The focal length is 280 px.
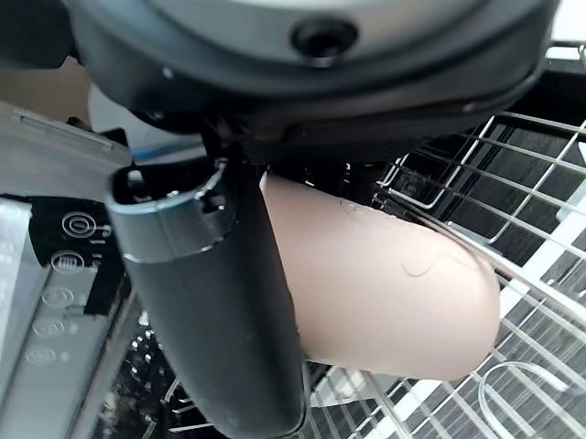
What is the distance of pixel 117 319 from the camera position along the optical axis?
0.583 ft

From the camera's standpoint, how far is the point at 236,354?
0.241ft

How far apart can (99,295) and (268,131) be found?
6.47 inches

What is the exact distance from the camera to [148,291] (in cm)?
6.3

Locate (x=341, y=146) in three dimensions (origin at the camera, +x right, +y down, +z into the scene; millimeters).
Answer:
(12, -20, 67)

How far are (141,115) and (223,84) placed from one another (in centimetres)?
2.0

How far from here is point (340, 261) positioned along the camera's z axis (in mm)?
106

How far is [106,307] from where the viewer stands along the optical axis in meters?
0.171

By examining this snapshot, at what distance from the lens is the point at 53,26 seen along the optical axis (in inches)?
4.12

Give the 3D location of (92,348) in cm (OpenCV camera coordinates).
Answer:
(-12.9, 7.7, 18.1)

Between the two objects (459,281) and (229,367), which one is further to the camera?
(459,281)

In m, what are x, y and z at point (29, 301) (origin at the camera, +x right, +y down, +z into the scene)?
(-0.141, 0.038, 0.149)

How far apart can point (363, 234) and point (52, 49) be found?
0.474 ft

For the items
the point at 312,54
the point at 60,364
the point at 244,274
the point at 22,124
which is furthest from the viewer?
the point at 60,364

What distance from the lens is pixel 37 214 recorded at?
13.1 cm

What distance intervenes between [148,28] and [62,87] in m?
0.112

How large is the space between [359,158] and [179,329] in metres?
0.063

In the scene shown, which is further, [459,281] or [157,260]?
[459,281]

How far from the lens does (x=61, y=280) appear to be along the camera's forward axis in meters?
0.151

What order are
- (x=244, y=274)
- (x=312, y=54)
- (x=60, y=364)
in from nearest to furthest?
(x=312, y=54), (x=244, y=274), (x=60, y=364)

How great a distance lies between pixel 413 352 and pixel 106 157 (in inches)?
6.42

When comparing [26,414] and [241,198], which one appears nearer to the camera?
[241,198]

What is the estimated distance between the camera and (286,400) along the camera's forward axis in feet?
0.289
